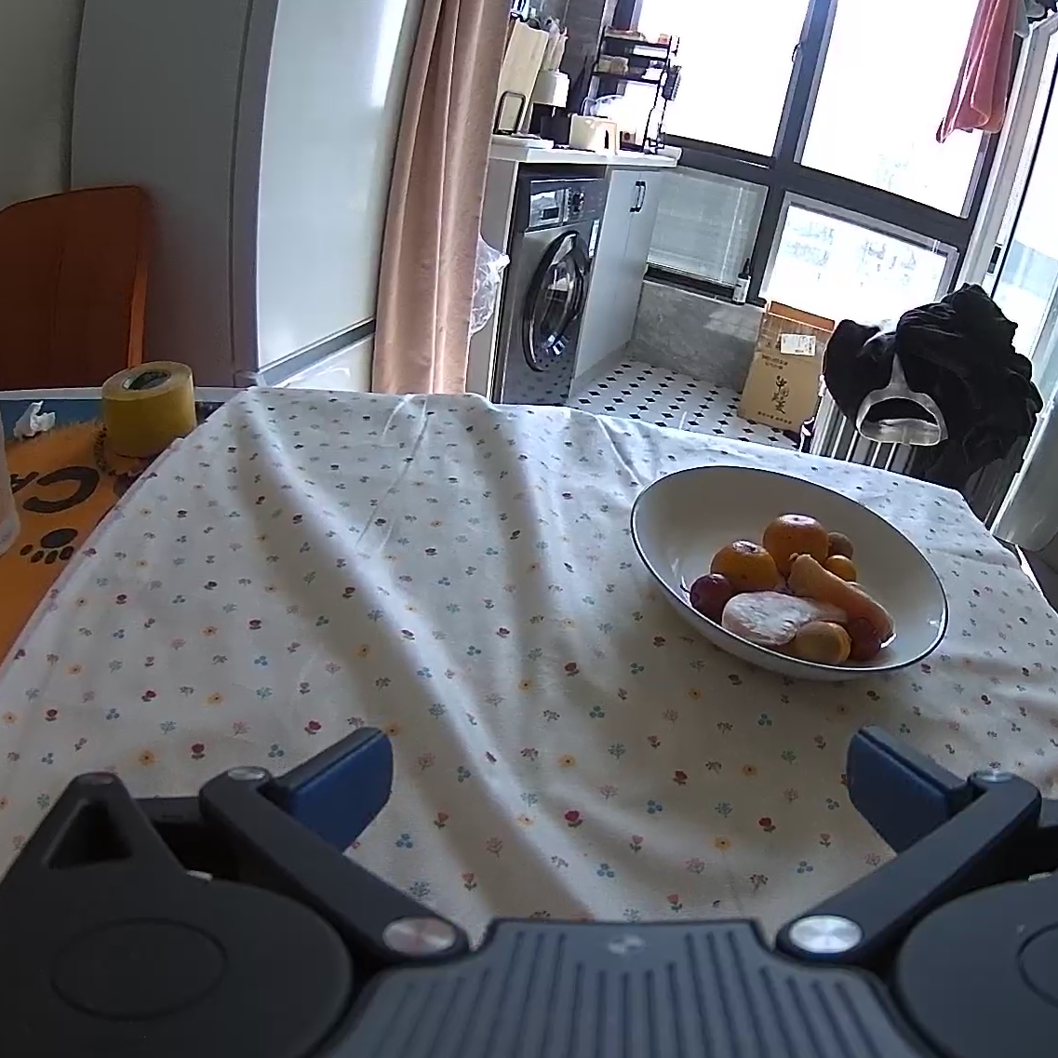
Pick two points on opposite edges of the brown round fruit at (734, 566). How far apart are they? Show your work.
Physical size ≈ 4.0 cm
Edges: (710, 566), (776, 566)
Apparent size = 776 − 710 = 66 px
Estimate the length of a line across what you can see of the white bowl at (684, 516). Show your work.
Physical size ≈ 20.4 cm
Edges: (632, 517), (942, 633)
Apparent size = √((942 − 632)² + (633 − 517)²) = 331 px
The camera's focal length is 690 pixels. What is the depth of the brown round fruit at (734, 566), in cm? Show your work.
Depth = focal length × physical size ÷ apparent size = 690 × 4.0 ÷ 66 = 41.8 cm
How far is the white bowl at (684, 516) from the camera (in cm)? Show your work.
Depth = focal length × physical size ÷ apparent size = 690 × 20.4 ÷ 331 = 42.5 cm
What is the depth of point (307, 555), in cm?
37.5
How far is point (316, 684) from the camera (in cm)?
31.1
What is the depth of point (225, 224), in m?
0.804
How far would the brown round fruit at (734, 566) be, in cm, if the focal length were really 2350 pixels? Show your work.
Depth = focal length × physical size ÷ apparent size = 2350 × 4.0 ÷ 66 = 142.4 cm
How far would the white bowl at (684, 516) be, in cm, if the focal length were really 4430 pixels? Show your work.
Depth = focal length × physical size ÷ apparent size = 4430 × 20.4 ÷ 331 = 273.0 cm
